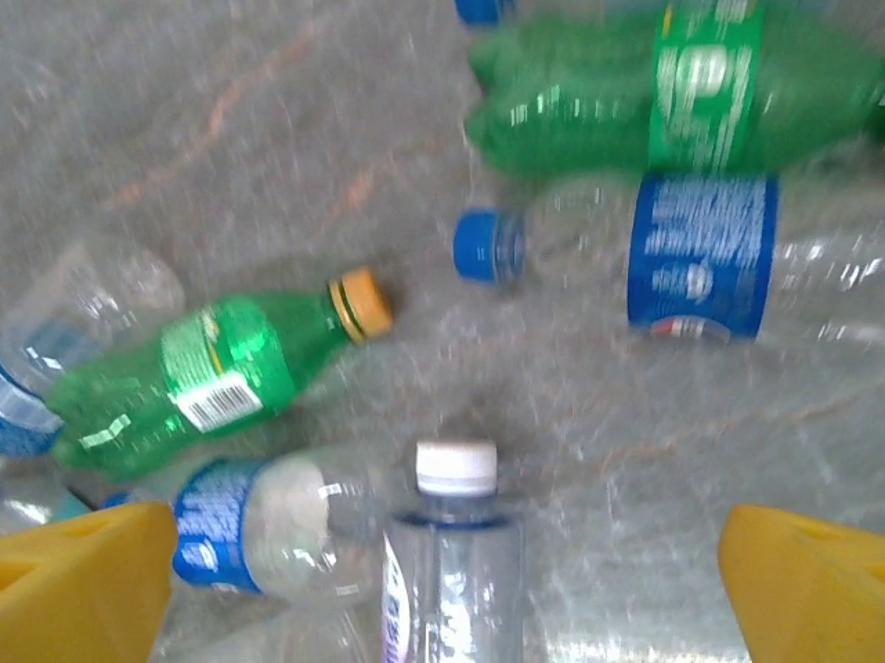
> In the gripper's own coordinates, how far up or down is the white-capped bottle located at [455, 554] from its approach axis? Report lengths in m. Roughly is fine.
down by 0.08
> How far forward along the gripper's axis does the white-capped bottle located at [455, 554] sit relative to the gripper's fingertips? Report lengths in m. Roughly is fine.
0.07
